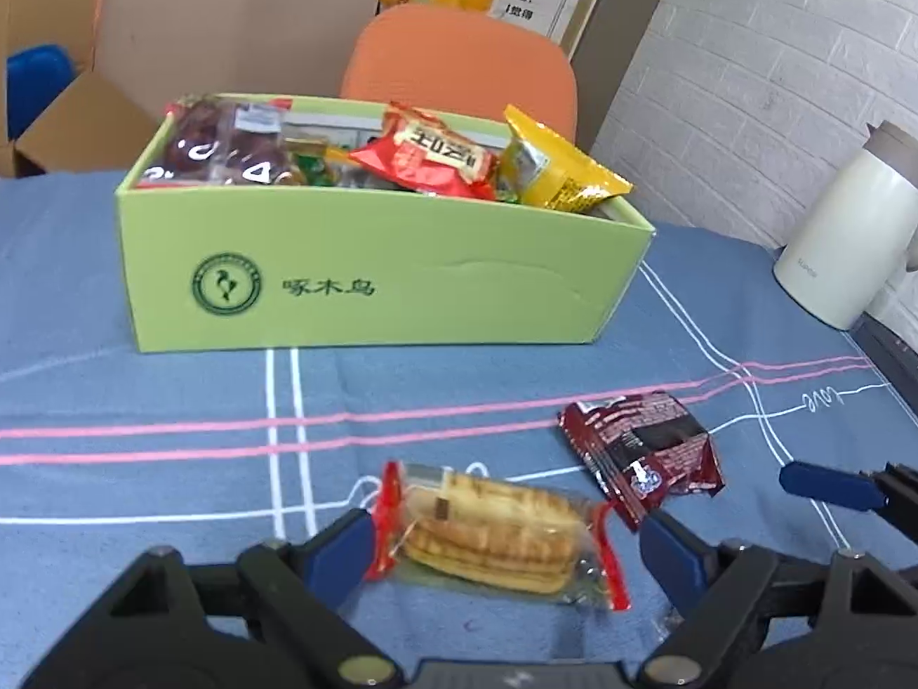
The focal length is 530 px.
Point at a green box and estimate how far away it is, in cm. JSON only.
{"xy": [223, 267], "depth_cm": 20.7}
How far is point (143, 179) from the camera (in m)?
0.180
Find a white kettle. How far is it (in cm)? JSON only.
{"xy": [850, 241], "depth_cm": 51.3}
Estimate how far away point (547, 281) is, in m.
0.292
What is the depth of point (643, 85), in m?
0.984
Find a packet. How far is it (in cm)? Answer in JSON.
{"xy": [445, 527], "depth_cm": 18.8}
